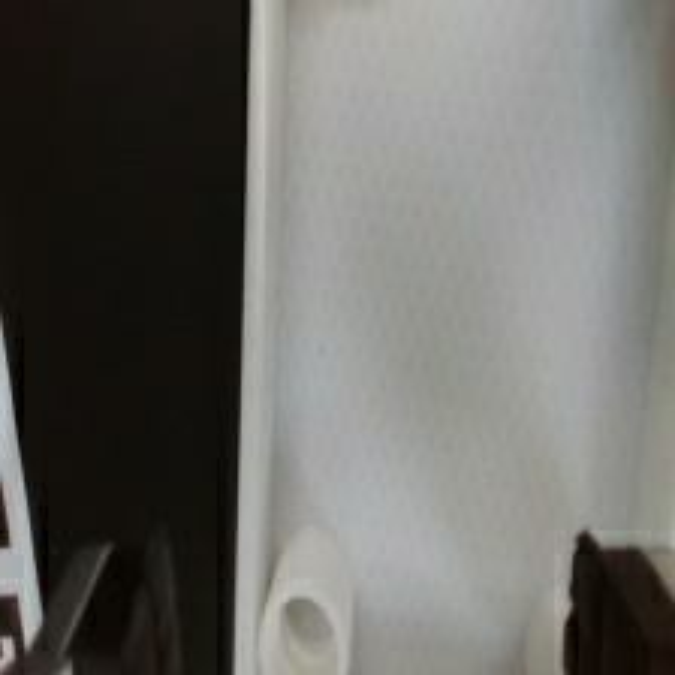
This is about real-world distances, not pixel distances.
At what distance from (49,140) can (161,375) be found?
0.069 metres

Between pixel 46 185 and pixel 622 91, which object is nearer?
pixel 622 91

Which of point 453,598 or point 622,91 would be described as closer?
point 622,91

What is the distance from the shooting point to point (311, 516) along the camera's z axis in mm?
198

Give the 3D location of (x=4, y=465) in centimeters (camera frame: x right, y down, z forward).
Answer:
(-15.2, 3.4, 21.4)

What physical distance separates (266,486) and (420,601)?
0.069 metres

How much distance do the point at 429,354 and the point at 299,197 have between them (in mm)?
61

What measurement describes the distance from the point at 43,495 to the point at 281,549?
0.359ft

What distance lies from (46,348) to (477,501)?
18.5 cm

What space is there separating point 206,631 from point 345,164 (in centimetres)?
13.1

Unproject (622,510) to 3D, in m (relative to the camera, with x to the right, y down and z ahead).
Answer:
(0.107, 0.038, 0.183)

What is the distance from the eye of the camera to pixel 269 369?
183mm

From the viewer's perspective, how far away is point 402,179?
17.9 centimetres

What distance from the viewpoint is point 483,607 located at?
0.194 meters

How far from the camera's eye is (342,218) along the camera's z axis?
0.183 metres

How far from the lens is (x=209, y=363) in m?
0.198

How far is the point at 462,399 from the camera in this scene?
186 millimetres

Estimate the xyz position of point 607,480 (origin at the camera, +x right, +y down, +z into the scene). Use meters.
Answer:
(0.101, 0.032, 0.183)

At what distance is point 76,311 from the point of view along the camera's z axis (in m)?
0.202

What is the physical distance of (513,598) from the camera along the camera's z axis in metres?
0.192

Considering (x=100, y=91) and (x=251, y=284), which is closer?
(x=251, y=284)
